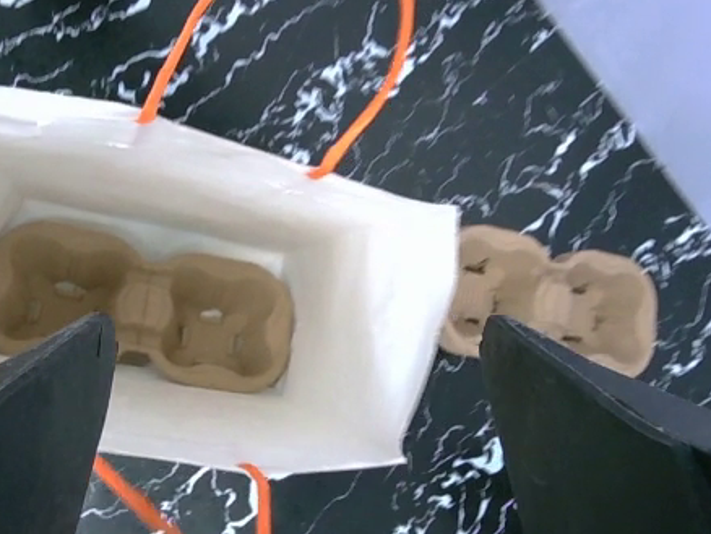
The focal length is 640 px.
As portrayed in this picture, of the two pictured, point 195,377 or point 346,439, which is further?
point 195,377

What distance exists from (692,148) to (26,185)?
615 mm

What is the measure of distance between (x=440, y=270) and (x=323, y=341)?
0.483ft

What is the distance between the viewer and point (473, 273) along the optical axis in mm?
566

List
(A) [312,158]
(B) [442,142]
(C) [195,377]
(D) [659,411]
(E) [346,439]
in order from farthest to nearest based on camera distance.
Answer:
(B) [442,142]
(A) [312,158]
(C) [195,377]
(E) [346,439]
(D) [659,411]

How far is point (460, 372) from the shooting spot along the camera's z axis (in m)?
0.58

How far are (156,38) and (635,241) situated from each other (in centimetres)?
50.7

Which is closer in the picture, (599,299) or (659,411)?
(659,411)

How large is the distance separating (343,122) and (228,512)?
33.8cm

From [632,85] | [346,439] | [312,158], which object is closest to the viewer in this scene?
[346,439]

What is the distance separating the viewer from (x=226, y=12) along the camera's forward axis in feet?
1.74

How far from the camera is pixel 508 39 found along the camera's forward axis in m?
0.64

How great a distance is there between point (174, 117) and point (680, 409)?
0.48 meters

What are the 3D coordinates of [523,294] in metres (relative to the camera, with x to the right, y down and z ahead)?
(0.141, 0.023, 0.553)

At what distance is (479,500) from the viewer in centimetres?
57.9

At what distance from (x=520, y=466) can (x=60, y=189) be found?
0.36 metres

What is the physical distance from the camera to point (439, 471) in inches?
22.31

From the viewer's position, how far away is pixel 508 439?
133mm

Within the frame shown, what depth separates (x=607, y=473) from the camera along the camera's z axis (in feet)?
0.30

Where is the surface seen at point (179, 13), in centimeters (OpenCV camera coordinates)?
(-14.7, -21.2, 51.3)

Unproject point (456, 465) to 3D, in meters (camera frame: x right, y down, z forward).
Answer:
(0.088, 0.174, 0.574)

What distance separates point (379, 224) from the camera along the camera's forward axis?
33.1 centimetres

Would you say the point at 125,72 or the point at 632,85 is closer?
the point at 125,72
